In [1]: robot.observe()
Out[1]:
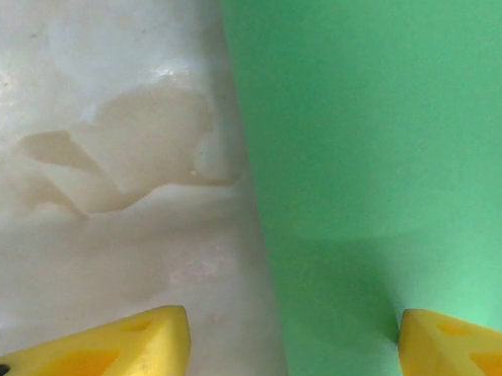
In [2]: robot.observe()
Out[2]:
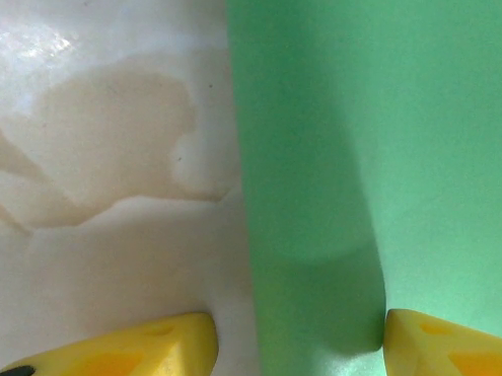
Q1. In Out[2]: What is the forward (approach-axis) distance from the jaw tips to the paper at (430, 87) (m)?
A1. 0.016 m

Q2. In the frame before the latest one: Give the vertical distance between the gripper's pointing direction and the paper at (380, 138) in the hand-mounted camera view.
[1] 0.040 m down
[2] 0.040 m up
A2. 2

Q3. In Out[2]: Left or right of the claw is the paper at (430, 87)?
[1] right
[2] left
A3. 1

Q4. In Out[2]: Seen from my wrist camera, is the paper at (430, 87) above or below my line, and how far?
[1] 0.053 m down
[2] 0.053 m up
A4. 2

